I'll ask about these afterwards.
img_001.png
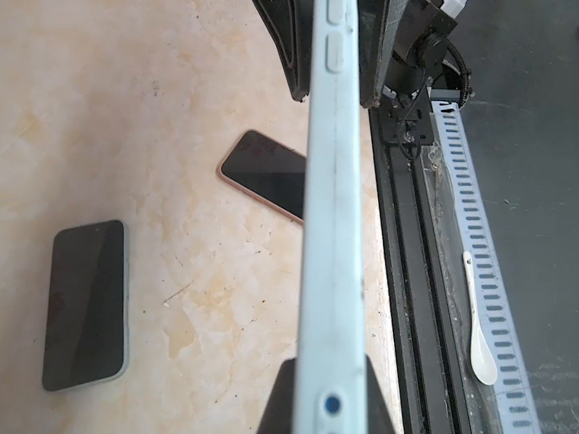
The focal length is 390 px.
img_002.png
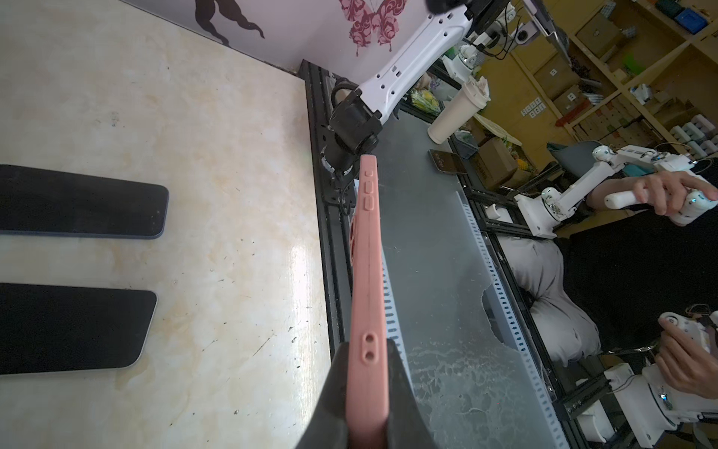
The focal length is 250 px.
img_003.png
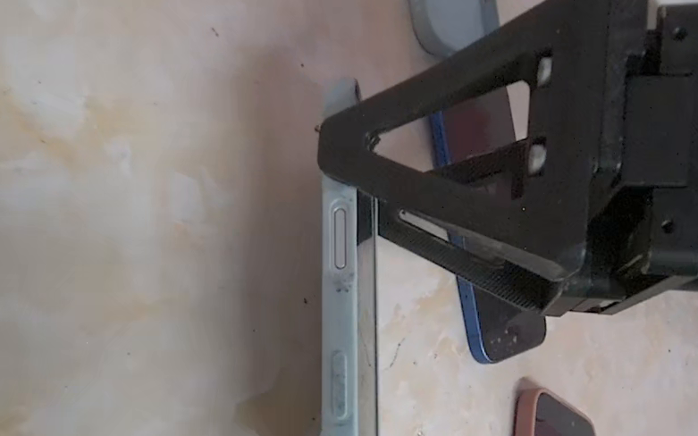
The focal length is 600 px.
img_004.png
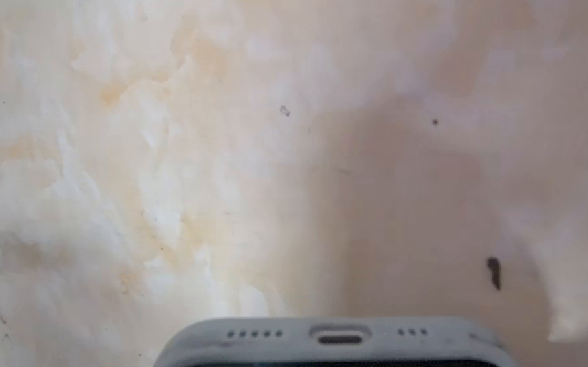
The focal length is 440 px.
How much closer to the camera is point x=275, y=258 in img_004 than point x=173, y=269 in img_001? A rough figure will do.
308 mm
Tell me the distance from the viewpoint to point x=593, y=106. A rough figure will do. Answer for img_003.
155 mm
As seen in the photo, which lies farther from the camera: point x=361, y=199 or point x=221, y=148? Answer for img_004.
point x=221, y=148
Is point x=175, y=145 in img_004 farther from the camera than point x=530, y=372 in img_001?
no
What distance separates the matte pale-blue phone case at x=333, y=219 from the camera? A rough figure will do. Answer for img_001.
71 mm
